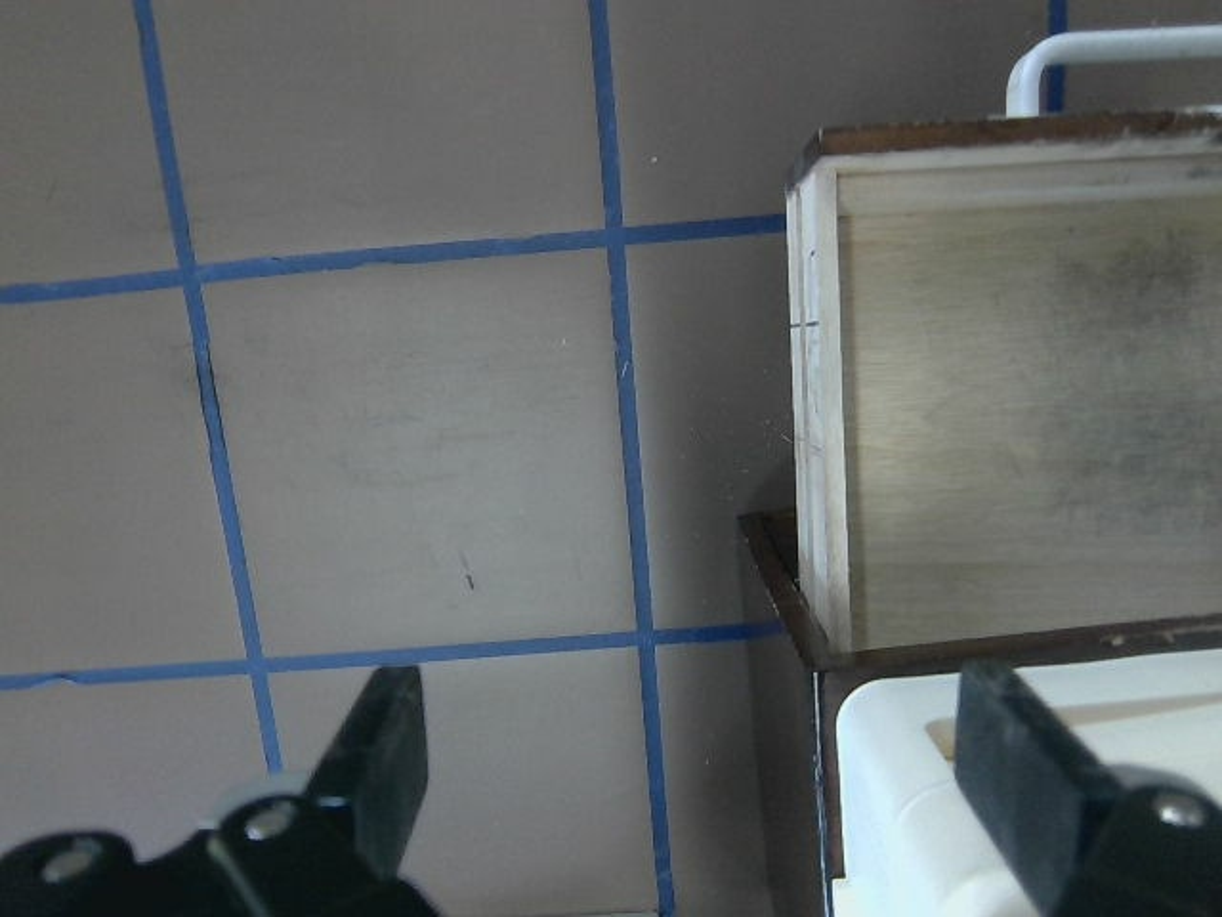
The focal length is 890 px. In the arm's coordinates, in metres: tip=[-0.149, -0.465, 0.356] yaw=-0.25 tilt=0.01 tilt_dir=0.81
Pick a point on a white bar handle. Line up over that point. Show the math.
White bar handle: at (1180, 42)
Spot straight below the gripper: (657, 402)
Error right in the picture ≈ 0.202 m
Error up in the picture ≈ 0.155 m
Picture right, in the arm's axes = (cos(yaw), sin(yaw)) = (cos(-0.25), sin(-0.25)) = (0.969, -0.247)
Picture up, in the arm's axes = (-sin(yaw), cos(yaw)) = (0.247, 0.969)
Move = error right × picture right + error up × picture up = 0.202 × (0.969, -0.247) + 0.155 × (0.247, 0.969) = (0.234, 0.100) m
New position = tip + move = (-0.149, -0.465) + (0.234, 0.100) = (0.085, -0.365) m
Length of the move = √(0.234² + 0.100²) = 0.254 m
Lined up before moving (within 0.02 m)? 0.254 ≥ 0.02, so no
